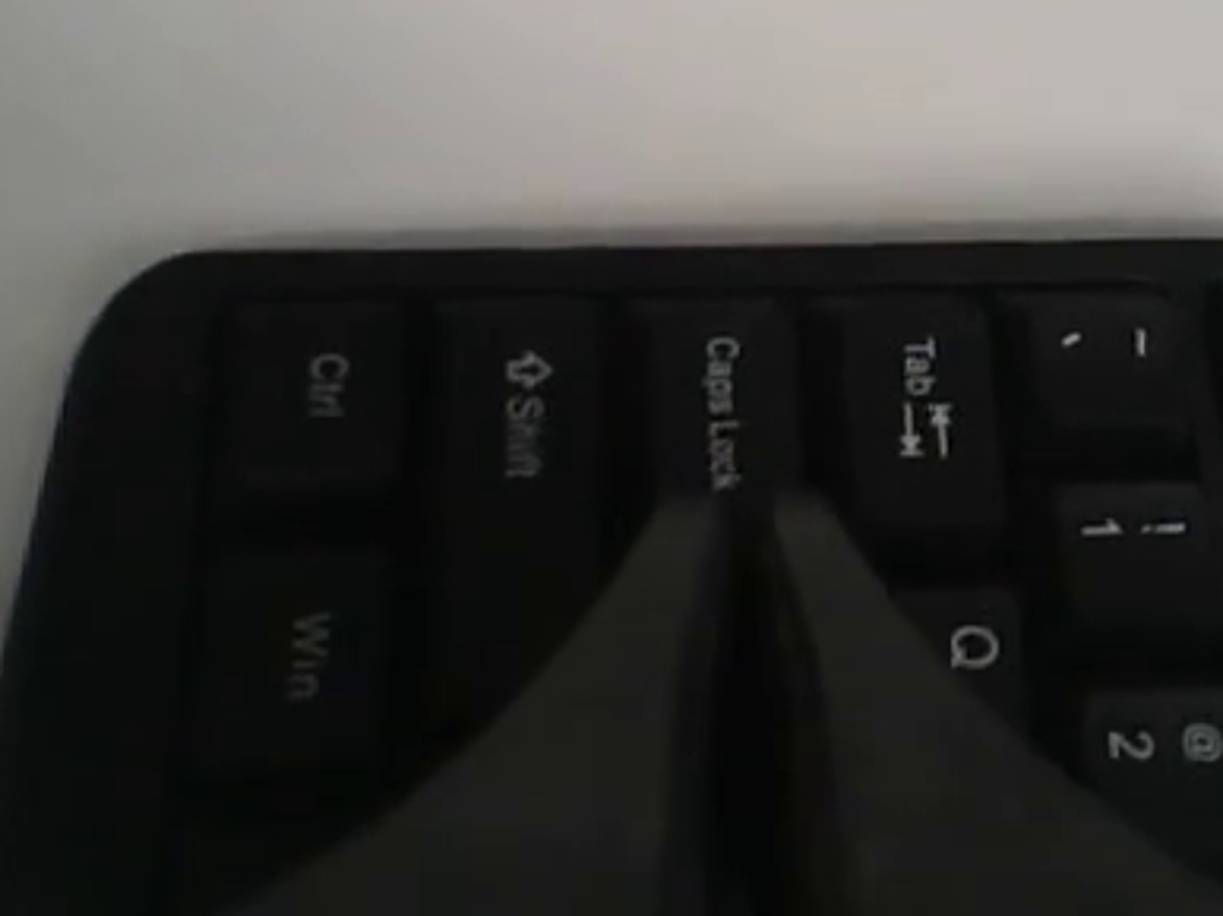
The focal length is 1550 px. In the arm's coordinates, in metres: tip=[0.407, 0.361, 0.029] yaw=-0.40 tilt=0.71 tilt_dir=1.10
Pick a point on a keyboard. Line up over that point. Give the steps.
Keyboard: at (1170, 488)
Going straight down, the gripper lands at: (700, 721)
Offset right in the image ≈ 0.043 m
Offset up in the image ≈ 0.020 m
Image right, in the arm's axes = (cos(yaw), sin(yaw)) = (cos(-0.40), sin(-0.40)) = (0.921, -0.389)
Image up, in the arm's axes = (-sin(yaw), cos(yaw)) = (0.389, 0.921)
Move = offset right × image right + offset up × image up = 0.043 × (0.921, -0.389) + 0.020 × (0.389, 0.921) = (0.047, 0.002) m
Goal = tip + move = (0.407, 0.361) + (0.047, 0.002) = (0.454, 0.363) m
Length of the move = √(0.047² + 0.002²) = 0.047 m
Lined up already (within 0.02 m)? 0.047 ≥ 0.02, so no
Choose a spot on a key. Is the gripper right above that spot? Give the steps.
Key: at (516, 491)
Going straight down, the gripper lands at: (700, 721)
Offset right in the image ≈ -0.019 m
Offset up in the image ≈ 0.019 m
Image right, in the arm's axes = (cos(yaw), sin(yaw)) = (cos(-0.40), sin(-0.40)) = (0.921, -0.389)
Image up, in the arm's axes = (-sin(yaw), cos(yaw)) = (0.389, 0.921)
Move = offset right × image right + offset up × image up = -0.019 × (0.921, -0.389) + 0.019 × (0.389, 0.921) = (-0.010, 0.025) m
Goal = tip + move = (0.407, 0.361) + (-0.010, 0.025) = (0.397, 0.386) m
Length of the move = √((-0.010)² + 0.025²) = 0.027 m
Lined up (within 0.02 m)? 0.027 ≥ 0.02, so no
